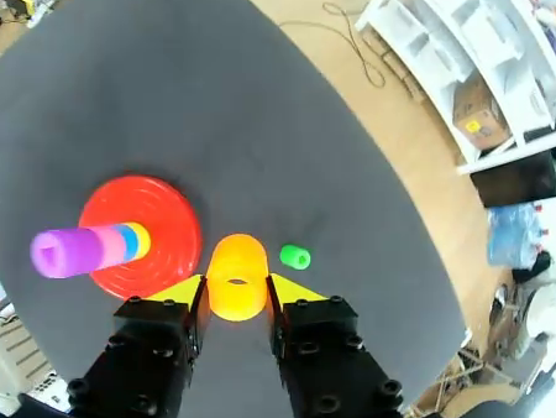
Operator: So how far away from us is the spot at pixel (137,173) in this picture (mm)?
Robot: 316
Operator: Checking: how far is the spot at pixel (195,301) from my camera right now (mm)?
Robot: 99
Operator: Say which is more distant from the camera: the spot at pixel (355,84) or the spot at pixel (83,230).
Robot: spot at pixel (355,84)
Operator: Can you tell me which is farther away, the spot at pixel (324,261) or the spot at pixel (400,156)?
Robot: spot at pixel (400,156)
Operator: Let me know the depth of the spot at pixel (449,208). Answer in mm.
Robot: 1310
